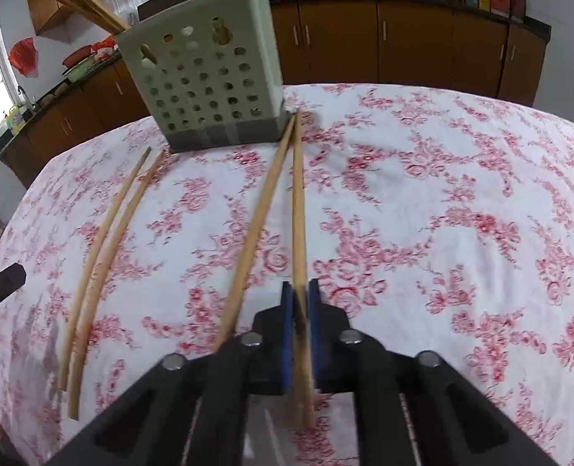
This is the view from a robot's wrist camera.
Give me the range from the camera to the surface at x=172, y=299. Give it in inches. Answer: 6
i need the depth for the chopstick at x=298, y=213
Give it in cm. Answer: 16
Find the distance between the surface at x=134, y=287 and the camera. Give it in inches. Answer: 6
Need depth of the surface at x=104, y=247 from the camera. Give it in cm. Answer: 18
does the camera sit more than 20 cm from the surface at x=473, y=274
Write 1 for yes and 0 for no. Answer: 0
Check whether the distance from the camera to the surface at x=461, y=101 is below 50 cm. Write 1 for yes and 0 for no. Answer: 1
